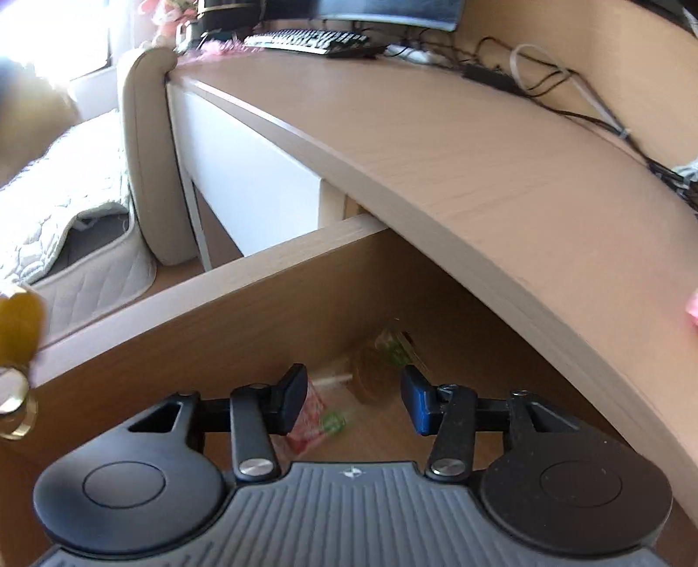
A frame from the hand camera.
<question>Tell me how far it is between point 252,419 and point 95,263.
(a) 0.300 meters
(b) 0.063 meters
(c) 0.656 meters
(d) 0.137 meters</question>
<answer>c</answer>
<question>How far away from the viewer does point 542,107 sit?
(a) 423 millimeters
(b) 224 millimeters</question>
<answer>a</answer>
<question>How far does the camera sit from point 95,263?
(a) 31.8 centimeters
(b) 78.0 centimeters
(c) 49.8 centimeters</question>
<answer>c</answer>
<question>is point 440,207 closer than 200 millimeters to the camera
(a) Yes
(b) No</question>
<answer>a</answer>
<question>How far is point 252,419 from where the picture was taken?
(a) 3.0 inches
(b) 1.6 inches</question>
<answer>a</answer>
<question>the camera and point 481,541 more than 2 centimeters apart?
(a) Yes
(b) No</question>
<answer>a</answer>
